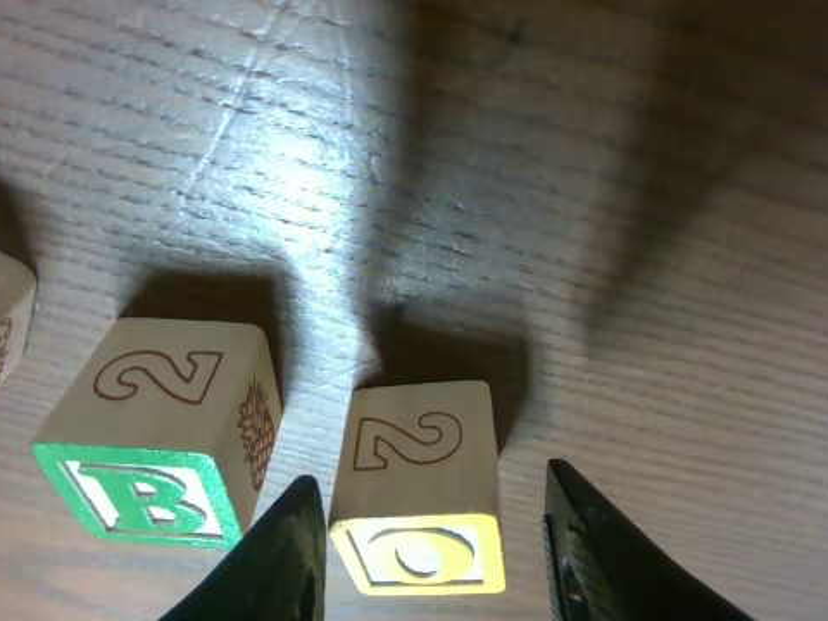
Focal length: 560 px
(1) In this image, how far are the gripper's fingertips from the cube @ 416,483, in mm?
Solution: ~6 mm.
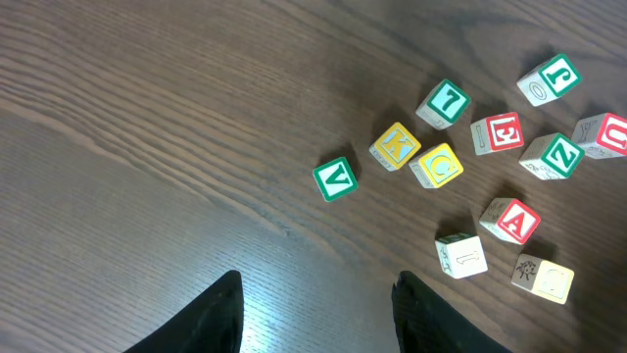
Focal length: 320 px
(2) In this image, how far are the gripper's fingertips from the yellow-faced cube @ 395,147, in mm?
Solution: ~197 mm.
